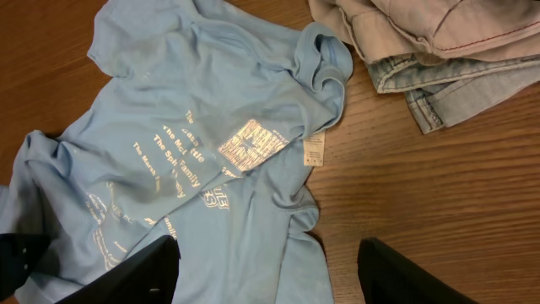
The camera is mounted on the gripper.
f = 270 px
fingers to the white tag located at x=314, y=143 forward along the gripper's pointing direction (millimetres)	201
hand lateral shift for the white tag located at x=314, y=143 (millimetres; positive means right)	+49
fingertips to the blue fabric located at x=175, y=163 (millimetres)	276
